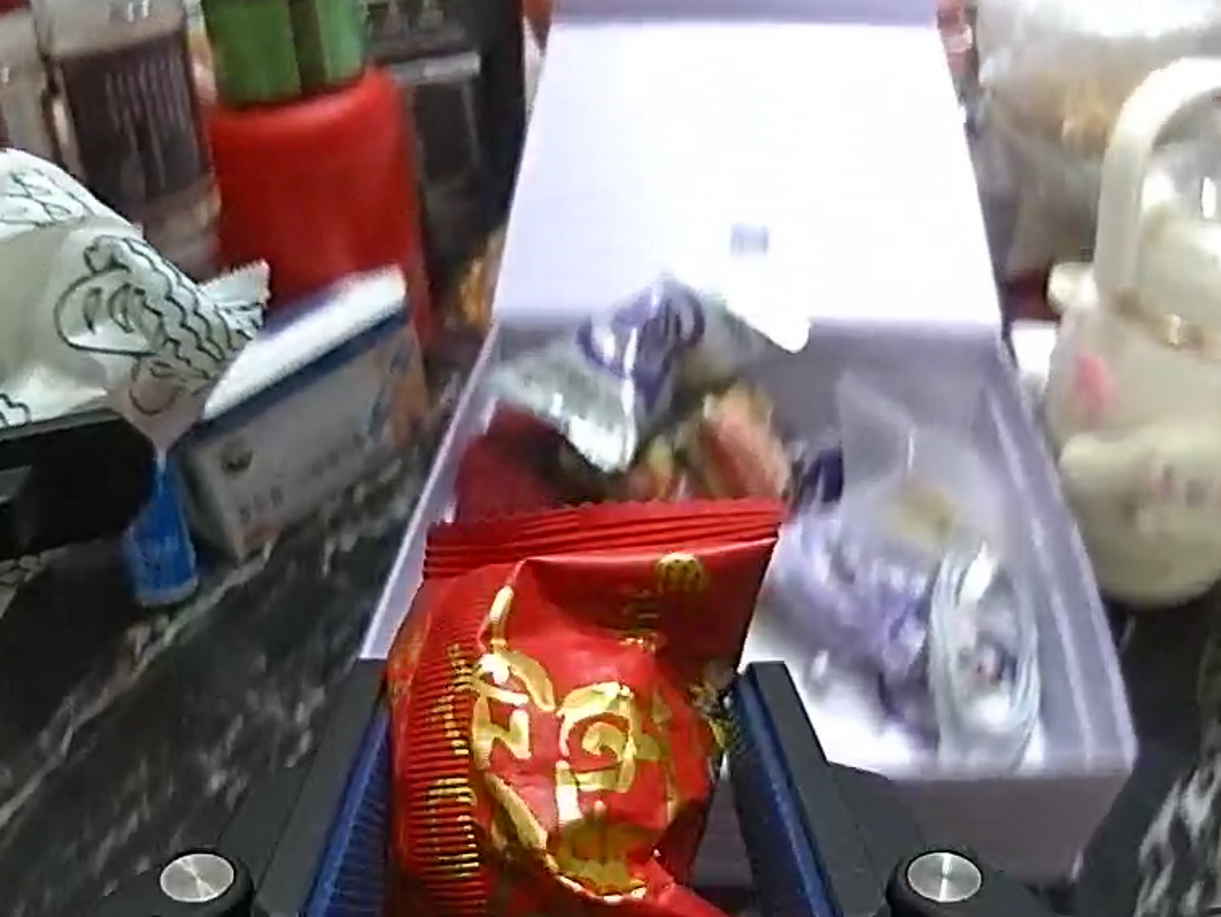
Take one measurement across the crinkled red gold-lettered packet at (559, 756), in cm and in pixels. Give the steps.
Physical span ≈ 3.6 cm
Edge pixels: (391, 752), (723, 760)
Span in pixels = √((723 − 391)² + (760 − 752)²) = 332 px
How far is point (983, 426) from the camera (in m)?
0.41
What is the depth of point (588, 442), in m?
0.34
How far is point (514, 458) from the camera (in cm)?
36.3
